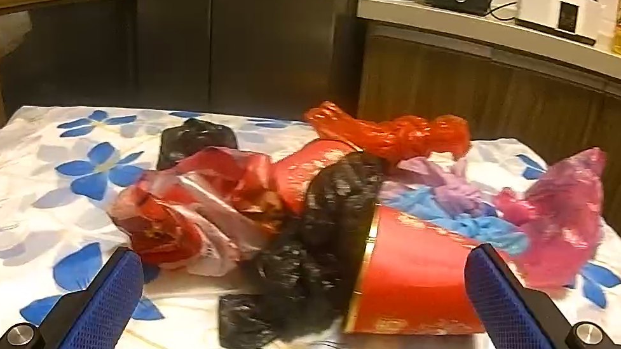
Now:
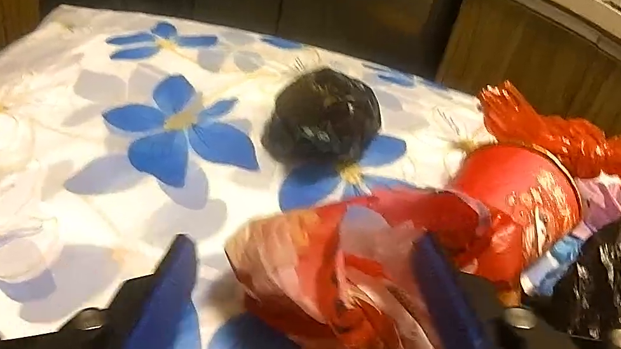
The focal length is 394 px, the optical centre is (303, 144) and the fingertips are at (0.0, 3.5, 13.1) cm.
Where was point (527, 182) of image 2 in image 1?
[312, 156]
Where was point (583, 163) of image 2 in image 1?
[406, 146]
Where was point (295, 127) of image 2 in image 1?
[167, 156]
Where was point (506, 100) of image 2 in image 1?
[327, 115]
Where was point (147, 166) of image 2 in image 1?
[81, 192]
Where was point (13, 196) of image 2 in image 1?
[0, 212]
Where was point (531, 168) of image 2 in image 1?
[322, 149]
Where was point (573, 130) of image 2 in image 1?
[398, 124]
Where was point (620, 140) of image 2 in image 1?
[436, 121]
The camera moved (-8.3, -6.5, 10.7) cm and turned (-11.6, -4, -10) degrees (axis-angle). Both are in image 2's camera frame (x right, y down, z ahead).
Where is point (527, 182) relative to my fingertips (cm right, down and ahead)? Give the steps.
Match in image 1: (312, 156)
Lens distortion: too large to triangulate
Depth by eye ≈ 17.6 cm
Right of the camera ≈ 11.3 cm
Down from the camera ≈ 1.9 cm
Offset = (right, down, depth) − fingertips = (11.3, 1.9, 17.6) − (0.0, 3.5, 13.1) = (11.3, -1.6, 4.5) cm
Between the fingers? no
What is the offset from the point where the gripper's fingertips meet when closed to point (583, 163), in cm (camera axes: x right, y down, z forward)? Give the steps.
Match in image 1: (406, 146)
Lens distortion: too large to triangulate
Depth by eye ≈ 24.1 cm
Right of the camera ≈ 21.1 cm
Down from the camera ≈ 1.4 cm
Offset = (right, down, depth) − fingertips = (21.1, 1.4, 24.1) − (0.0, 3.5, 13.1) = (21.1, -2.1, 11.0) cm
Between the fingers? no
